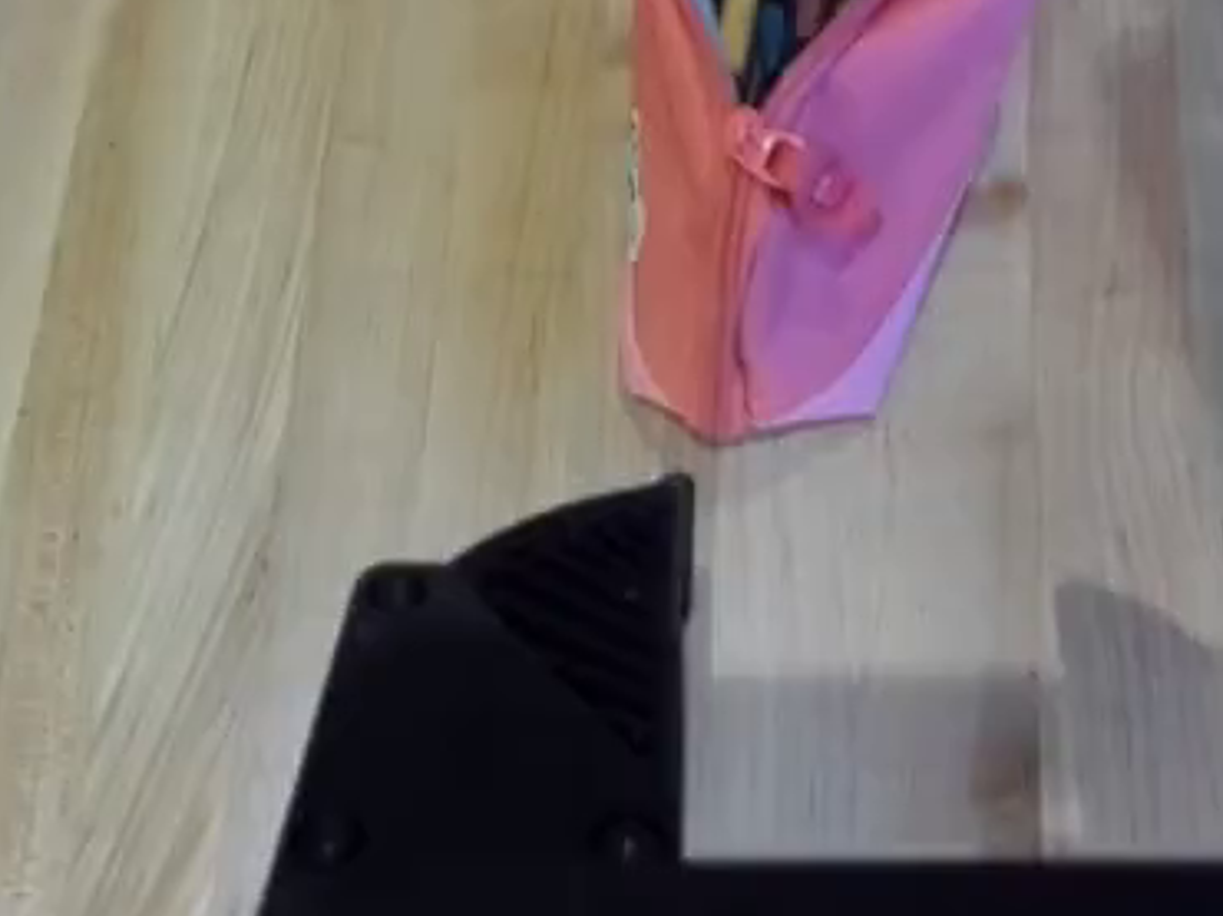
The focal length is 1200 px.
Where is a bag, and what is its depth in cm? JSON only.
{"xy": [794, 190], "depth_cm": 28.5}
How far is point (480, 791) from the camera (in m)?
0.130
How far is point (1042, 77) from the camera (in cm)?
37.9
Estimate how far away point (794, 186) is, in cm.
28.5
